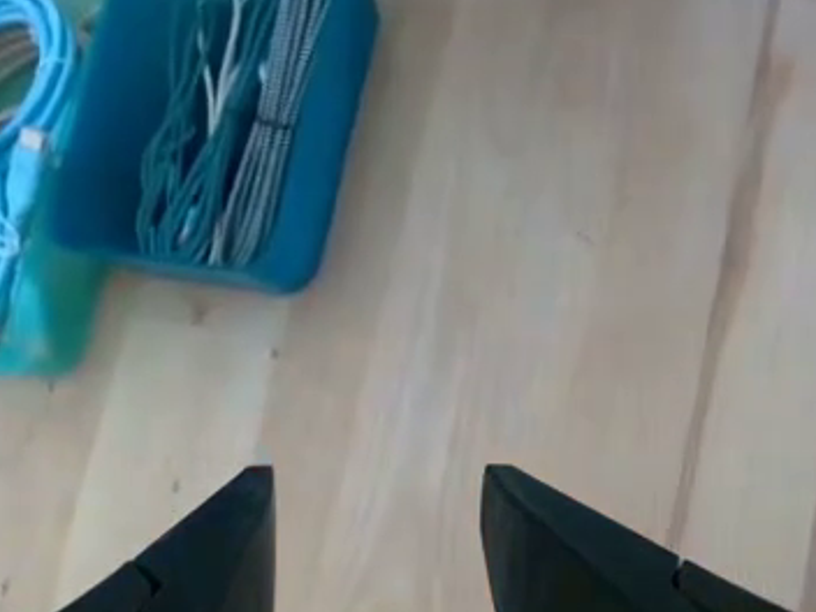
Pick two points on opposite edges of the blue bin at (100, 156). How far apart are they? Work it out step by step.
Physical span ~ 13.7 cm
Opposite edges: (89, 63), (352, 127)
Apparent span = sqrt((352 - 89)**2 + (127 - 63)**2) = 271 px
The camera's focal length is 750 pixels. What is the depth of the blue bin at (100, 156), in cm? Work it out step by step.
Distance from the camera = focal length * physical span / apparent span = 750 * 13.7 / 271 = 37.9 cm
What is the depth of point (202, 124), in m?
0.415
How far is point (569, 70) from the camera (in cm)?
35.2
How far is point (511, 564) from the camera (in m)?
0.094
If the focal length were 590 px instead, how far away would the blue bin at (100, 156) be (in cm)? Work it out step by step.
Distance from the camera = focal length * physical span / apparent span = 590 * 13.7 / 271 = 29.8 cm
